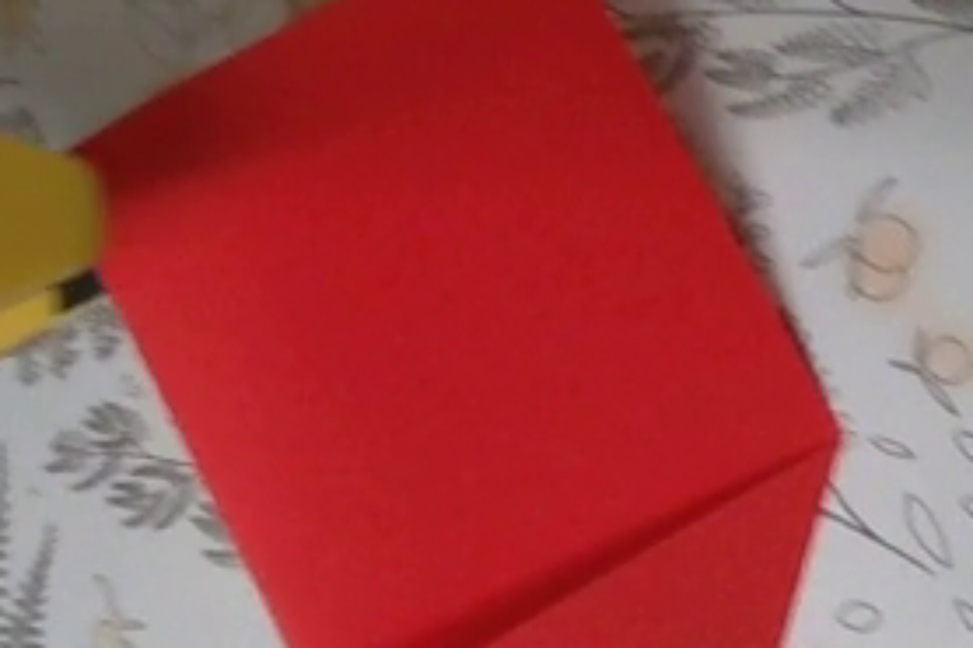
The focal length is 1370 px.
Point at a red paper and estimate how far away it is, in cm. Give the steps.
Position in the image: (498, 401)
Endpoints: (287, 637), (800, 358)
Apparent size = √((800 − 287)² + (637 − 358)²) = 584 px
Actual size ≈ 9.5 cm
Depth = focal length × actual size ÷ apparent size = 1370 × 9.5 ÷ 584 = 22.3 cm
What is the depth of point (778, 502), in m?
0.213
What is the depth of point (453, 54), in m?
0.228
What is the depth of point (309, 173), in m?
0.225
